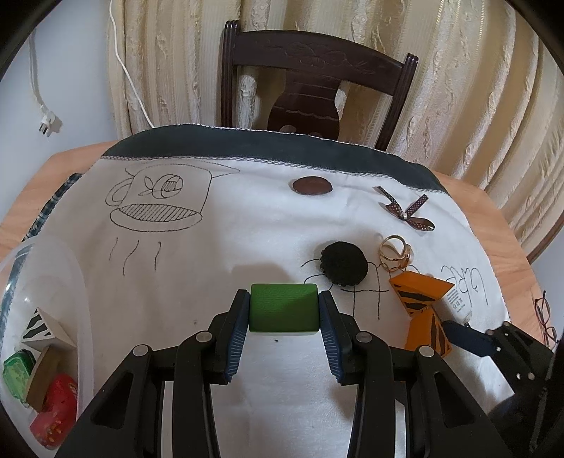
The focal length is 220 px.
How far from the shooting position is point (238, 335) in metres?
0.09

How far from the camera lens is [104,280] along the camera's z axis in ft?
0.45

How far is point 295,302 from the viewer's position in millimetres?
114

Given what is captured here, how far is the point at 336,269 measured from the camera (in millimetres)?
171

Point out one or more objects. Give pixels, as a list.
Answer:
- clear tub (79, 282)

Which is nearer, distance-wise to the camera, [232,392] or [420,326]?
[232,392]

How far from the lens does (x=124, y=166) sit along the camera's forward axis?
0.23m

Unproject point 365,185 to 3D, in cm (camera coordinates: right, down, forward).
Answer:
(11.0, -7.2, 26.6)

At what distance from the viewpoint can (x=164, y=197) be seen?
206 millimetres

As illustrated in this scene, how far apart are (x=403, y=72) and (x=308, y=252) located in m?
0.41

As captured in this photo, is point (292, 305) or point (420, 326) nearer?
point (292, 305)

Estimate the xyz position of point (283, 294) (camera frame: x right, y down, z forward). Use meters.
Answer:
(0.001, 0.030, 0.116)

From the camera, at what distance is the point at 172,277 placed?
0.15 meters

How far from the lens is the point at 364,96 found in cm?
42.2

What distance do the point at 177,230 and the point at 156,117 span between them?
1.708 feet

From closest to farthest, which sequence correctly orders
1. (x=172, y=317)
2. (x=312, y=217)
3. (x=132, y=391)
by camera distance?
1. (x=132, y=391)
2. (x=172, y=317)
3. (x=312, y=217)

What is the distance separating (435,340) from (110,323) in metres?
0.24

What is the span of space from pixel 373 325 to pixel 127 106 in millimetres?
742
